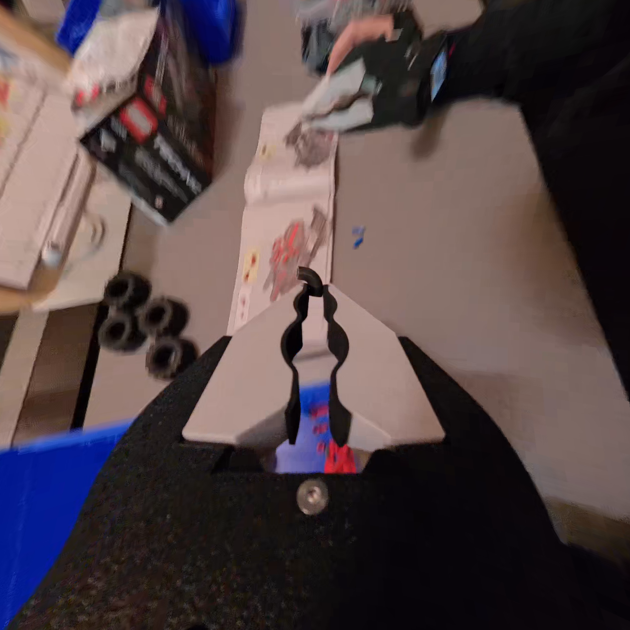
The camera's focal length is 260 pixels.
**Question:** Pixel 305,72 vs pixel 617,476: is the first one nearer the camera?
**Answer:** no

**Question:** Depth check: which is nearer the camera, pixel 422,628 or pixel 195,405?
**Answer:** I'd say pixel 422,628.

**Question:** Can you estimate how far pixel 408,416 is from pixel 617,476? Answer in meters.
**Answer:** 0.282 m

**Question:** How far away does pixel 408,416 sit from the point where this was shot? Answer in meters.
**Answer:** I'd say 0.069 m.

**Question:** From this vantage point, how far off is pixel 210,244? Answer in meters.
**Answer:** Depth: 0.381 m.

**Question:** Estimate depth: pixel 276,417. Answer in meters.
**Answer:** Looks like 0.069 m.

